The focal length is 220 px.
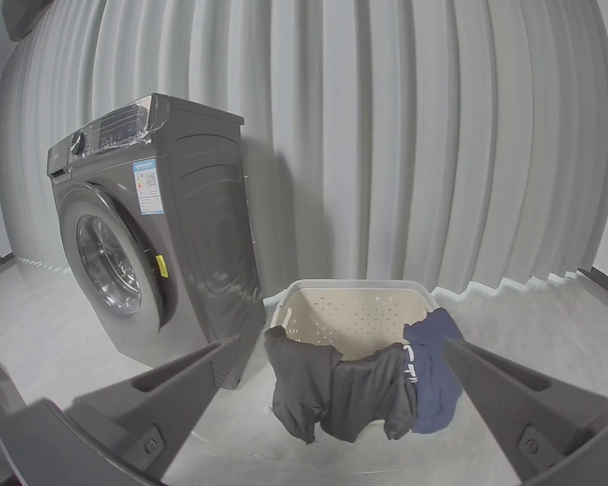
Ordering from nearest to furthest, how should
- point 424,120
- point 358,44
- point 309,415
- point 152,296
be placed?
point 309,415 < point 152,296 < point 358,44 < point 424,120

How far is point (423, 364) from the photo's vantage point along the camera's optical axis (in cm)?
33.0

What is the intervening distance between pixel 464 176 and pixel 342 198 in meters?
0.562

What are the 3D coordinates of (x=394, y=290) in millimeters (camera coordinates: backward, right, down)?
(-574, 252, 137)

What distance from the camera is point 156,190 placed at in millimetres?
389

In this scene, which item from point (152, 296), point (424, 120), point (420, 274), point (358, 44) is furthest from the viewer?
point (420, 274)

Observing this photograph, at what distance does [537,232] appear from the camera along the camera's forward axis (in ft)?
2.447

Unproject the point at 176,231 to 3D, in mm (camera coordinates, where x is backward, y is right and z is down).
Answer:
(-434, -272, -21)

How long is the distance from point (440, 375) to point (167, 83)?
1.373 metres

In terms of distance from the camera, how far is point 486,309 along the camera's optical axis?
0.817 m

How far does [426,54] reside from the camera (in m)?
0.606

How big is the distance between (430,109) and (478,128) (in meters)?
0.232

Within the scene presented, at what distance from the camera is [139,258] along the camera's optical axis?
16.25 inches

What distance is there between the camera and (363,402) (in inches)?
14.66

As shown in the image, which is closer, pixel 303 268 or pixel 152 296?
pixel 152 296

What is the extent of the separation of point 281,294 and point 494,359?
108.2cm

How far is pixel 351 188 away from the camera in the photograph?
833 mm

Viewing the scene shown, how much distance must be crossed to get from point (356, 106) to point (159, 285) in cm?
83.6

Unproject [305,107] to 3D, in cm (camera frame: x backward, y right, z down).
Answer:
(-75.8, -0.8, -52.5)

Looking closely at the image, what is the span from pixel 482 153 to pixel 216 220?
1042 millimetres

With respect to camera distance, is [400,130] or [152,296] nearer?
[152,296]

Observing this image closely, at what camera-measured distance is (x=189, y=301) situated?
1.591 feet

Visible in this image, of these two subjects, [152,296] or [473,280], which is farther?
[473,280]
